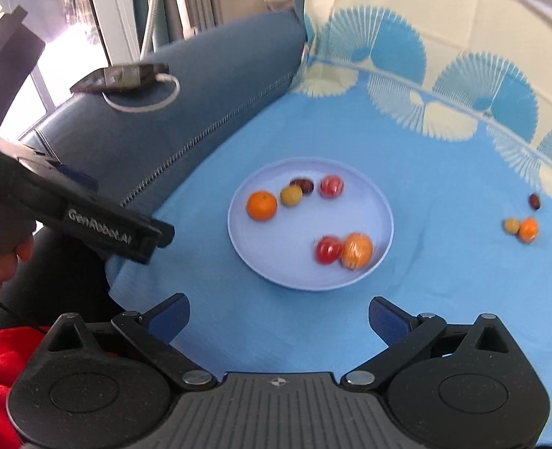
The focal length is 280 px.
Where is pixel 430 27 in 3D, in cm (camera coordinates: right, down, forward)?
(33.7, -43.9, 42.1)

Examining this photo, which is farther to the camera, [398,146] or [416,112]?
[416,112]

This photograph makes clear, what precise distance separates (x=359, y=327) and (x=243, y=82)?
0.435m

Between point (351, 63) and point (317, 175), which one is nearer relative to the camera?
point (317, 175)

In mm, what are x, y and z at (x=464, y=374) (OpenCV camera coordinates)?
(46, 36, 48)

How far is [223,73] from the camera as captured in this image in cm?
41.1

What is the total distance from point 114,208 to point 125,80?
0.918ft

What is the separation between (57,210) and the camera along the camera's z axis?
0.317ft

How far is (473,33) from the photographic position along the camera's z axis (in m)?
0.371

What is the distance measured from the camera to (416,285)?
0.944ft

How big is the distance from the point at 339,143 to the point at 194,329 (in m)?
0.369

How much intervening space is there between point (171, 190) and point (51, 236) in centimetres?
18.8

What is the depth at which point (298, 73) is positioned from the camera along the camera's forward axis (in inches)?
23.37

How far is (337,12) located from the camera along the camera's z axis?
496 millimetres

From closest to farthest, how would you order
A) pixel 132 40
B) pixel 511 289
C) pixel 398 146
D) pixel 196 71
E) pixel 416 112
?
pixel 511 289, pixel 196 71, pixel 398 146, pixel 416 112, pixel 132 40

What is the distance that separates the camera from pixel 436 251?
31.4cm

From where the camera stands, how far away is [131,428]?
36mm

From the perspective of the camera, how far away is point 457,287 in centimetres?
27.9

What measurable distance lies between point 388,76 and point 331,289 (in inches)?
21.11

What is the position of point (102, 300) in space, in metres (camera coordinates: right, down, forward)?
(-0.215, 0.091, 0.283)

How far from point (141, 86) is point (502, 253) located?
1.792 ft

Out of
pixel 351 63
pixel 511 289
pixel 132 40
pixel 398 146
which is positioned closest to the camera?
pixel 511 289

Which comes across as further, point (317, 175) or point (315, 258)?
point (317, 175)
